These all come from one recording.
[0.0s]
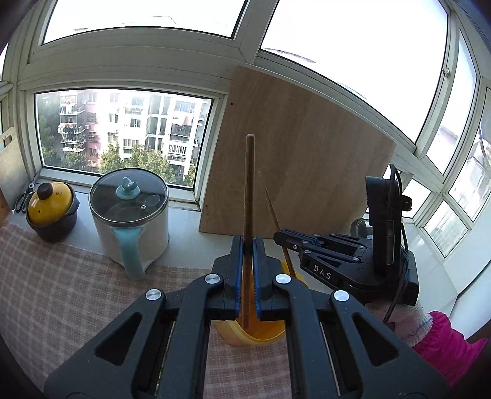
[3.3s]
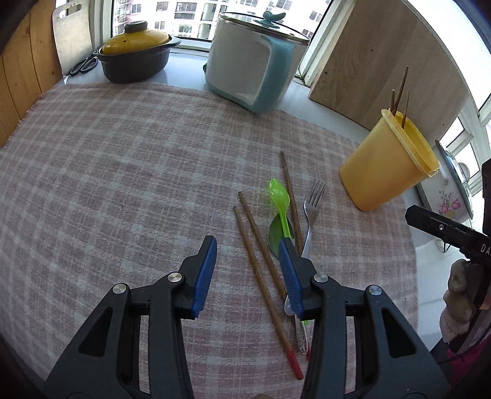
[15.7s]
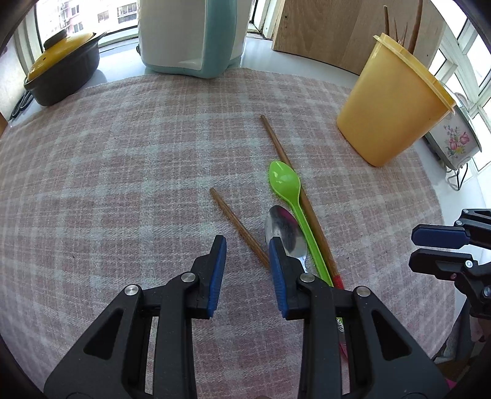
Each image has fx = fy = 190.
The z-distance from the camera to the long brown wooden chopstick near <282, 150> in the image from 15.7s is 18.0 centimeters.
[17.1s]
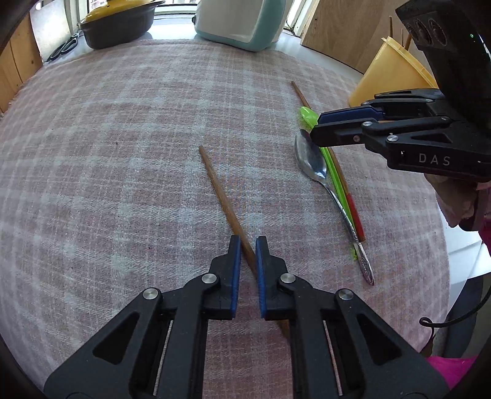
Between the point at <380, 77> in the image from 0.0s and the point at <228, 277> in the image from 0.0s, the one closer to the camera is the point at <228, 277> in the image from 0.0s.
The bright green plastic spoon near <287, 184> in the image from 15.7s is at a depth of 15.8 centimeters.
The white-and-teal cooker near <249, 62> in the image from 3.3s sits 23.5 centimeters from the camera.
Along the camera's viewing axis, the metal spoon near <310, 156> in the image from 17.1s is 16.6 centimeters out.
